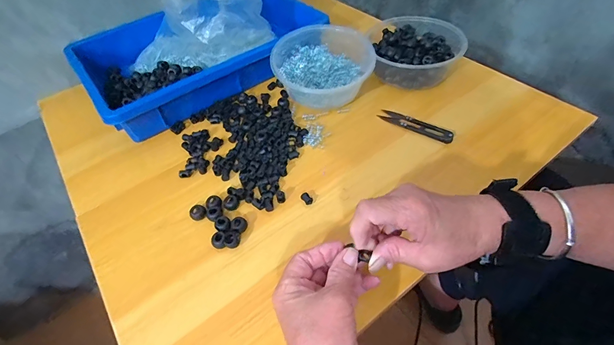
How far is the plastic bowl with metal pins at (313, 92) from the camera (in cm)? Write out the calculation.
Edge pixels: (270, 65), (375, 65)
Actual size ≈ 15.4 cm
Apparent size = 375 − 270 = 105 px
Focal length ≈ 330 px
Depth = focal length × actual size ÷ apparent size = 330 × 15.4 ÷ 105 = 48.4 cm
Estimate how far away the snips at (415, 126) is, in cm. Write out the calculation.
Edge pixels: (377, 115), (452, 140)
Actual size ≈ 10.6 cm
Apparent size = √((452 − 377)² + (140 − 115)²) = 79 px
Depth = focal length × actual size ÷ apparent size = 330 × 10.6 ÷ 79 = 44.3 cm
